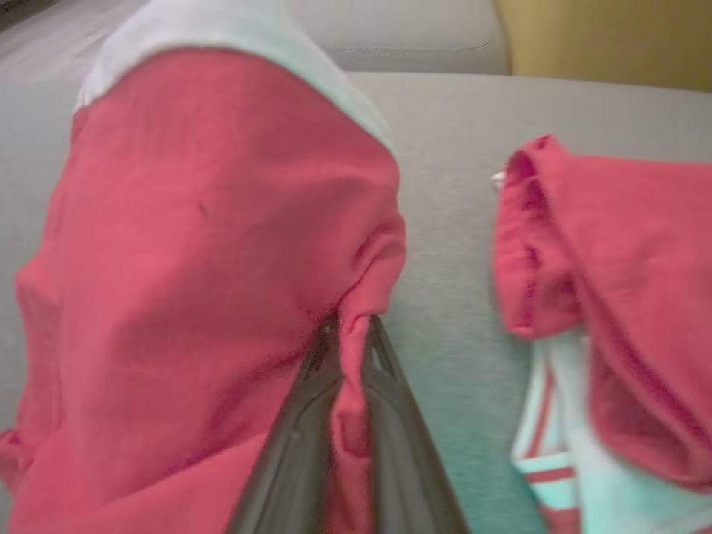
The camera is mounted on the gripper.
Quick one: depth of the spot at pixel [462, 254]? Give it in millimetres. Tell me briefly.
Approximately 181mm.
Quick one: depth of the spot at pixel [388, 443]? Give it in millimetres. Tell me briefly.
Approximately 60mm.
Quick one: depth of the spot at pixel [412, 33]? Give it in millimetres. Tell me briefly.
Approximately 505mm.
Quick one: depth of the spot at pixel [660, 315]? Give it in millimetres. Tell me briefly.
Approximately 115mm.
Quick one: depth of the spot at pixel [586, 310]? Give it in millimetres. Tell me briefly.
Approximately 127mm.
